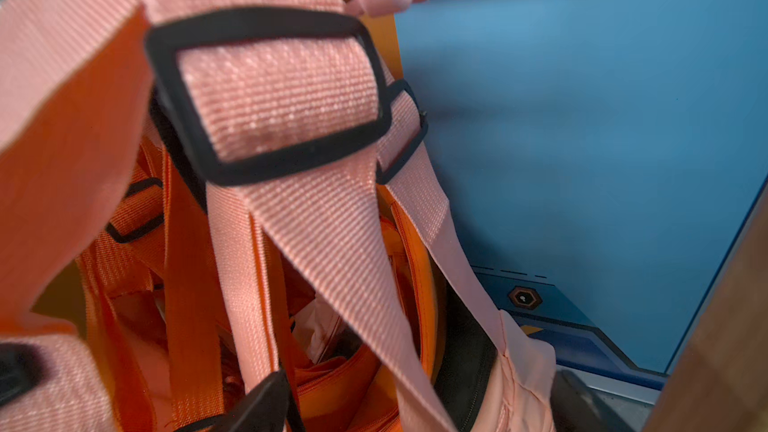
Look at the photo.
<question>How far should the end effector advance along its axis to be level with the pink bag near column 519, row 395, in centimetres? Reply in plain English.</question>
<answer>The remaining forward travel before the fingers are even with the pink bag near column 519, row 395 is 8.5 centimetres.</answer>
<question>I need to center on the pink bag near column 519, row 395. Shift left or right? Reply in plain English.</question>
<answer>To bring the tool in line with the pink bag near column 519, row 395, nudge it right.</answer>
